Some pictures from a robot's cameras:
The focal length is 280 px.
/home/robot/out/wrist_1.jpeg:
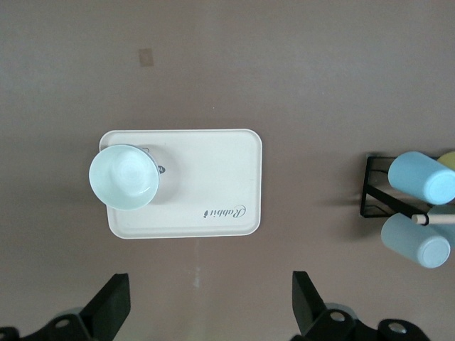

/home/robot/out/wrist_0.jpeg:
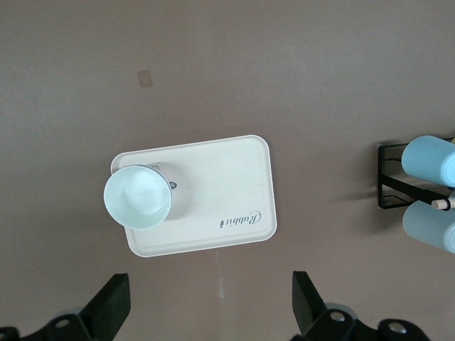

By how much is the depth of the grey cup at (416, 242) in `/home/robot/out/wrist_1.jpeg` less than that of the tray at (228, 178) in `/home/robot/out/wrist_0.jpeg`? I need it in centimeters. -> 11
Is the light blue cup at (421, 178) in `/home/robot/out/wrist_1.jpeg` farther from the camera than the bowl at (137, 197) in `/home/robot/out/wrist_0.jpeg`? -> No.
